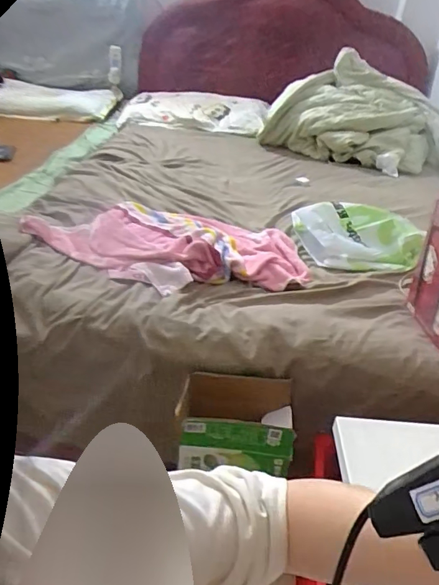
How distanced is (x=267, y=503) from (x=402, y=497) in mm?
140

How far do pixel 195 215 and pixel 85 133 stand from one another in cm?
108.7

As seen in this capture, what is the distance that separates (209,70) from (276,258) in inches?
63.05

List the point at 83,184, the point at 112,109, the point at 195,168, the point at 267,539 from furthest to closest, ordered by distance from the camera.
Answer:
the point at 112,109
the point at 195,168
the point at 83,184
the point at 267,539

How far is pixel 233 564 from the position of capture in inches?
12.76

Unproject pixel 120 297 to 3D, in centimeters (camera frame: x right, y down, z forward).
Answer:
(-19.3, 0.9, 90.3)

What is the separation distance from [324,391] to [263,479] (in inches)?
19.18

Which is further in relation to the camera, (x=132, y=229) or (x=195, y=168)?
(x=195, y=168)

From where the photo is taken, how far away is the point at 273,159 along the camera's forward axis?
185.7 centimetres

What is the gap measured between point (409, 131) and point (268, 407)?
4.532ft

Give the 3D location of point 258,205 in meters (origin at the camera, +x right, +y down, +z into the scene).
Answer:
(0.122, -0.273, 1.460)

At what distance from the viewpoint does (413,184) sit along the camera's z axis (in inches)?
63.43

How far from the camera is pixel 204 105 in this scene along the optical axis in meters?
2.144

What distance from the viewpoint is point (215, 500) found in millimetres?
330

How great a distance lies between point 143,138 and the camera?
1.924 meters

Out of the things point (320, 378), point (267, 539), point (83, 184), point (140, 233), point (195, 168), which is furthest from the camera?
point (195, 168)

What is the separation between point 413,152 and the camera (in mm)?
1684

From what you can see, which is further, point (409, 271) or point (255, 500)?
point (409, 271)

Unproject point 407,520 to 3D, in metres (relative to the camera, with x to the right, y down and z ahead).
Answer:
(0.089, 0.108, 0.220)

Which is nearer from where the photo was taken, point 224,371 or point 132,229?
point 224,371

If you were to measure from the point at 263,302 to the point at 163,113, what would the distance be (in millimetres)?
1490

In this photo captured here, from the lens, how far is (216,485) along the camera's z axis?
1.129 ft

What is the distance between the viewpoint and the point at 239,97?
7.685 ft
